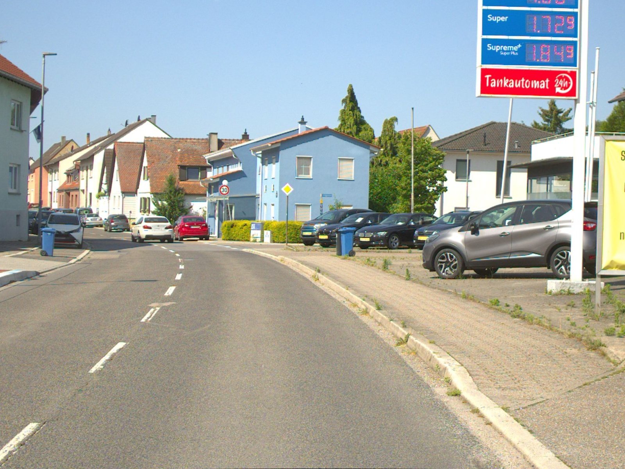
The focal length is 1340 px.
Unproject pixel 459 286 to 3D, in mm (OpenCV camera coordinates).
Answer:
(2633, 921, 24016)

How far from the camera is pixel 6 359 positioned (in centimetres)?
1352

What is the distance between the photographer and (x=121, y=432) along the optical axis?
9182 millimetres

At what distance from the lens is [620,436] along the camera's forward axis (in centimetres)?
888

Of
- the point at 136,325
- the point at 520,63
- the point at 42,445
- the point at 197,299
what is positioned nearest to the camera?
the point at 42,445

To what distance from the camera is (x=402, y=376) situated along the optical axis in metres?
12.4

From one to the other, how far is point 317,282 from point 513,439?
19250 mm

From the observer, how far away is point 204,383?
38.6 ft

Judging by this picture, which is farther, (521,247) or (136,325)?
(521,247)

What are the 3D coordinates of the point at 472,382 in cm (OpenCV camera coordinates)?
(138, 126, 1149)

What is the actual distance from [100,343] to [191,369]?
271 cm

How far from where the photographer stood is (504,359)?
12840 millimetres

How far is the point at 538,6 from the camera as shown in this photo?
70.2ft

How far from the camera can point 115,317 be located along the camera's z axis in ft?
62.5

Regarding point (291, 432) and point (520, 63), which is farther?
point (520, 63)

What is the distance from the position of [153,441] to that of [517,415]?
2775 mm

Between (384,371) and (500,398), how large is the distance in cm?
212

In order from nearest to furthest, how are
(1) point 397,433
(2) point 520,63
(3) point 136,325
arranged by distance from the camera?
(1) point 397,433 < (3) point 136,325 < (2) point 520,63

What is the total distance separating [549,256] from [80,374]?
15293 millimetres

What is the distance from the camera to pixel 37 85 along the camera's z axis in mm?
61823

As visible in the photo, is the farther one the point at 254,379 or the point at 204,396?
the point at 254,379

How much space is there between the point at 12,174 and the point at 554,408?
50.3 m

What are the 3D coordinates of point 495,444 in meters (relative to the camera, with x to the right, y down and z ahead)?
(1.21, 1.38, 8.86)
